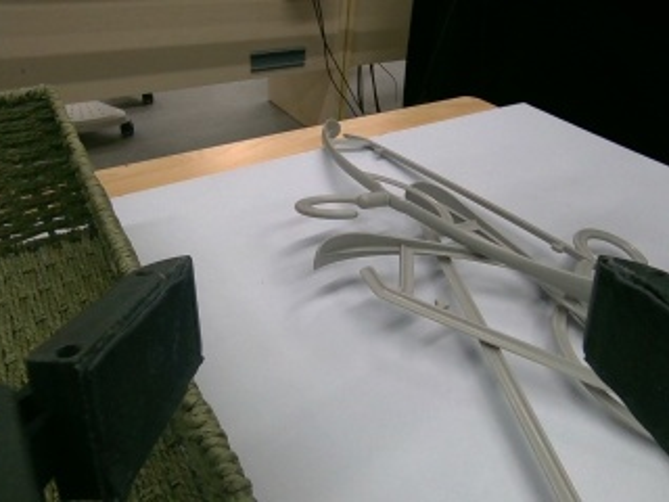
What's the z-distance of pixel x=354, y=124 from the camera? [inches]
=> It's about 24.4in away.
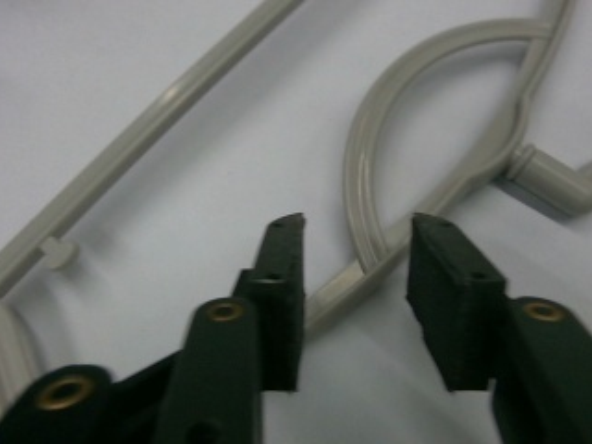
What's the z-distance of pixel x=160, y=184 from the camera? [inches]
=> It's about 5.7in away.
